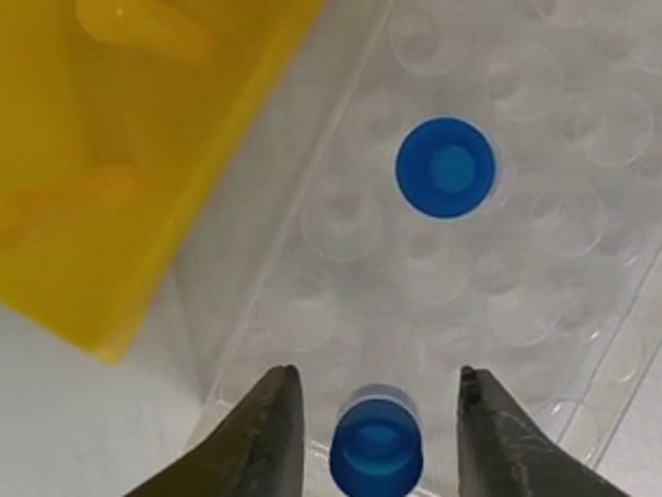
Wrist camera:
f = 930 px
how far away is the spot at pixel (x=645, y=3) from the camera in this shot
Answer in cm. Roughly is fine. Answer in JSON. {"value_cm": 20}
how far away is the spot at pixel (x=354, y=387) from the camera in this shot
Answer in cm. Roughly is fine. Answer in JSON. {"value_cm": 21}
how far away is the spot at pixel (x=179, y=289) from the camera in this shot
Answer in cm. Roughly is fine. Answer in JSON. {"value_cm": 21}
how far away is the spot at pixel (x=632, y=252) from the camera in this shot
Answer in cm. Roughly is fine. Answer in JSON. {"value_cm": 20}
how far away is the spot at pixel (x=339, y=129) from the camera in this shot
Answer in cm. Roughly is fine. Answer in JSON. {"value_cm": 20}
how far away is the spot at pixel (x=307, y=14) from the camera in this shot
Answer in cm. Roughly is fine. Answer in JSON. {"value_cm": 20}
